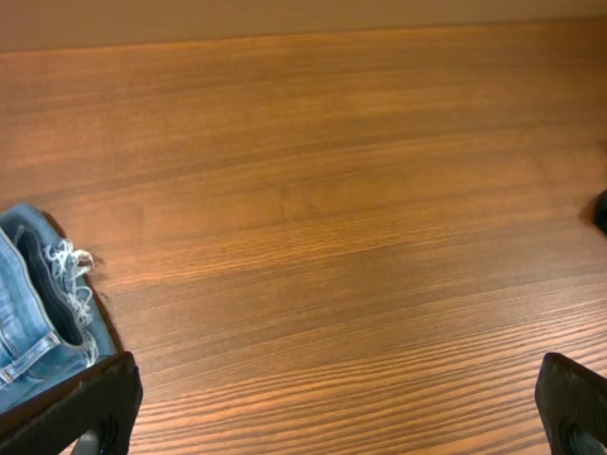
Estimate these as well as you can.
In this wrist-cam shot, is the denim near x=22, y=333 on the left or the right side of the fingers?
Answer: Left
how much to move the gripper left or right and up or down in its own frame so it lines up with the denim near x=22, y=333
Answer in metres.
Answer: Left by 0.274 metres, then down by 0.161 metres
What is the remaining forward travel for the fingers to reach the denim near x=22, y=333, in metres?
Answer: About 0.201 metres
